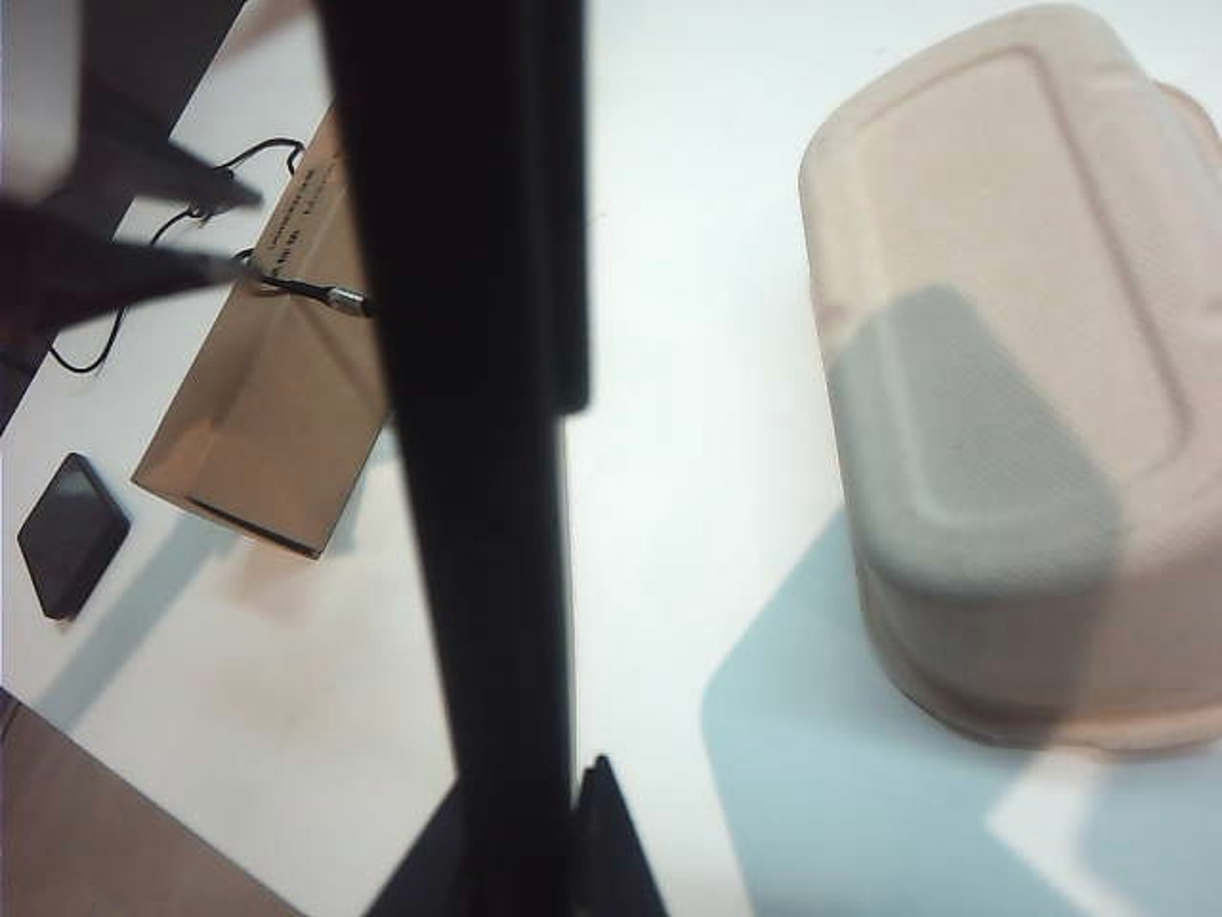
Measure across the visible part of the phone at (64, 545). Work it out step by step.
Actual size ~ 7.8 cm
Opposite edges: (36, 591), (102, 486)
Apparent size = sqrt((102 - 36)**2 + (591 - 486)**2) = 124 px
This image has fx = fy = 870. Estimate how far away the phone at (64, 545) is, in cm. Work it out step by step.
Depth = focal length * actual size / apparent size = 870 * 7.8 / 124 = 54.7 cm
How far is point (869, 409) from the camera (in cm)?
19.7
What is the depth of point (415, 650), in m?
0.335
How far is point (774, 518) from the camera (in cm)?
26.2
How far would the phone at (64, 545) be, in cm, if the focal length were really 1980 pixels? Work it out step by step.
Depth = focal length * actual size / apparent size = 1980 * 7.8 / 124 = 124.5 cm
